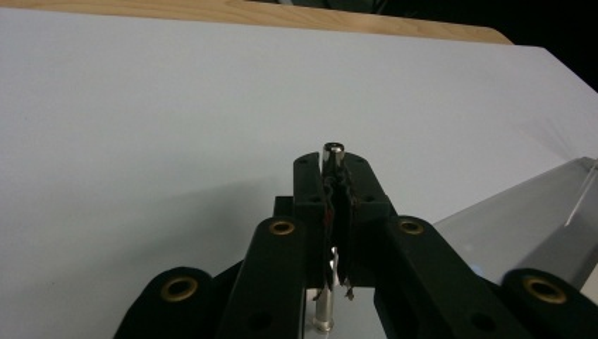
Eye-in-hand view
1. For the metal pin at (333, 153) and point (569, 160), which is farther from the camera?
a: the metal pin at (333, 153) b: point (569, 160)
b: point (569, 160)
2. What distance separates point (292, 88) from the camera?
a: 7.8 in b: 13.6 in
a: 7.8 in
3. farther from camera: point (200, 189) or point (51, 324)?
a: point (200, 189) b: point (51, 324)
a: point (200, 189)
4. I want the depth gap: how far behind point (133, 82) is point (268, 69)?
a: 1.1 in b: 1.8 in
b: 1.8 in
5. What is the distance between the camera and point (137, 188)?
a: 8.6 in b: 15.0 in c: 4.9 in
c: 4.9 in
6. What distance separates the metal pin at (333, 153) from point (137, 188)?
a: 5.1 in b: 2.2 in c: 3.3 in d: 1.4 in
c: 3.3 in
